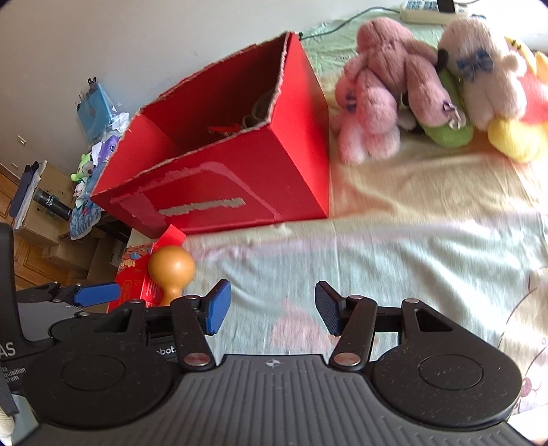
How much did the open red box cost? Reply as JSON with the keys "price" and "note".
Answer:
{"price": null, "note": "The photo doesn't show what the box cost, so I can't tell."}
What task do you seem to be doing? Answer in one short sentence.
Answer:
I may be sorting or putting away toys, but nothing is clearly held yet.
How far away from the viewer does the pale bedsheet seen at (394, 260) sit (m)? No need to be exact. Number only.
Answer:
0.20
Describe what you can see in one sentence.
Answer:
A black gripper reaches over a pale patterned cloth, with an open red box, a small orange round object and several plush toys around it.
